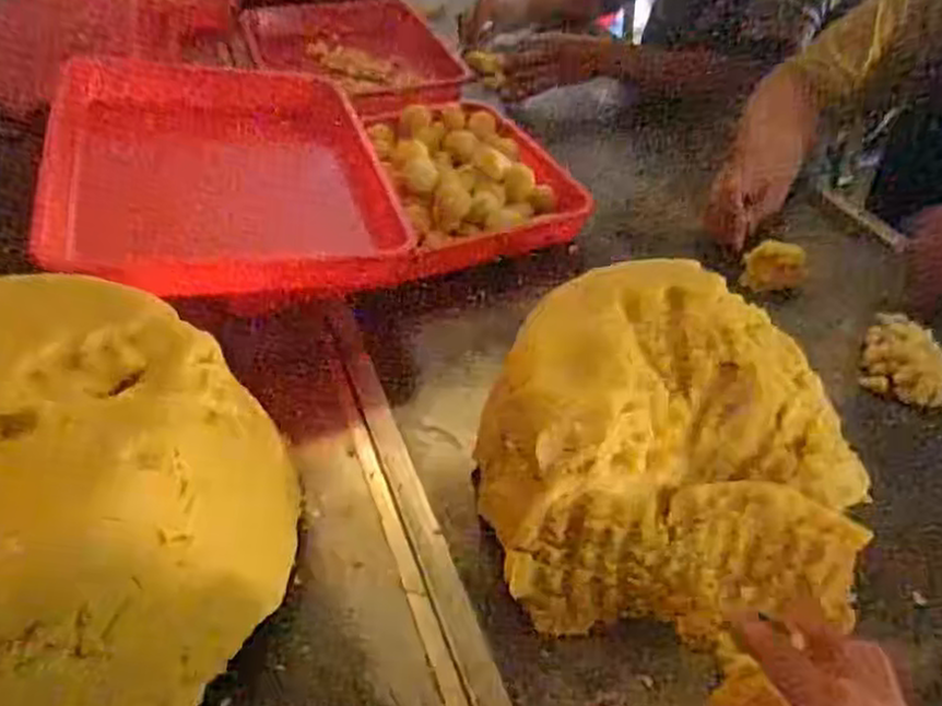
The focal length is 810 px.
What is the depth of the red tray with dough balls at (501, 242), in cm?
91.0
